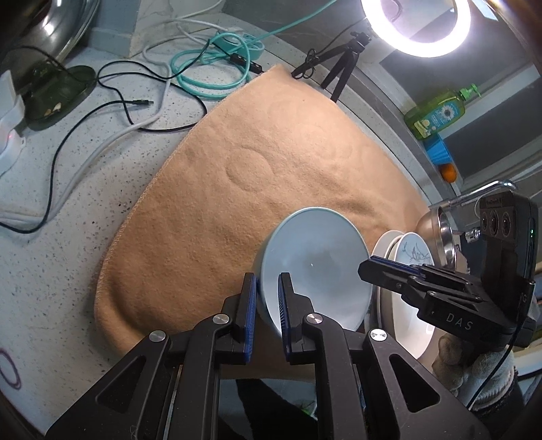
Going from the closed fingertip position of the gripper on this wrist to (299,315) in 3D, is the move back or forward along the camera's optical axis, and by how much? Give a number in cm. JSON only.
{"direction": "back", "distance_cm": 4.9}

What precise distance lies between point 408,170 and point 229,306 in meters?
0.68

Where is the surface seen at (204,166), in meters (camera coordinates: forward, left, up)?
(0.187, 0.061, 0.056)

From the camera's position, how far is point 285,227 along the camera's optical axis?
14.4cm

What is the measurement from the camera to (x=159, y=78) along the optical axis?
223mm

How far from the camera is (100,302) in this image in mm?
111

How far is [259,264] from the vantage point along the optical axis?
123mm

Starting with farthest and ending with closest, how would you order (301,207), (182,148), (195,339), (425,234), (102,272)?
(425,234), (301,207), (182,148), (102,272), (195,339)

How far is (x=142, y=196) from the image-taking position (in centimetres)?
14.6

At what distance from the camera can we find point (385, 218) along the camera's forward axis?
0.30m

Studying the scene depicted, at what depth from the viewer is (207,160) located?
19.1cm

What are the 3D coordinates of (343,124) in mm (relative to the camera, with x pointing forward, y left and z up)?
(342, -144, 190)

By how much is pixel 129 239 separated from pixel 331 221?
0.16 metres

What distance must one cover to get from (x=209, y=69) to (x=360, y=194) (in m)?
0.33

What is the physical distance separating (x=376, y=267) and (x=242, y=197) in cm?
13.6

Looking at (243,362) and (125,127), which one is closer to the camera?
(243,362)

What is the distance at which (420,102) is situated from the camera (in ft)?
1.41

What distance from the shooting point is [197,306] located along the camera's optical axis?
0.15 metres

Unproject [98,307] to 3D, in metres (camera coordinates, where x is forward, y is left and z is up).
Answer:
(0.110, 0.129, -0.063)

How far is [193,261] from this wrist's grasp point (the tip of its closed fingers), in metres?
0.07

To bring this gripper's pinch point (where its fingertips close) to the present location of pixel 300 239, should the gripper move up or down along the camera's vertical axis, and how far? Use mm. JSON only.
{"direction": "up", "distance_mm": 23}

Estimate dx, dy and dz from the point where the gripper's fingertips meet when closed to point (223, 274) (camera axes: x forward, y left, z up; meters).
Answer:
(0.038, 0.037, -0.007)

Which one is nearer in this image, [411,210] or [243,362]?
[243,362]

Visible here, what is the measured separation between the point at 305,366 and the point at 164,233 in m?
0.19

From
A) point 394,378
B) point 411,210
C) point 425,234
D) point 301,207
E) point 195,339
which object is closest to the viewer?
point 394,378

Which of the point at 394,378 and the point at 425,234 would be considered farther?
the point at 425,234

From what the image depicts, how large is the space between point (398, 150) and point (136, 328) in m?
0.69
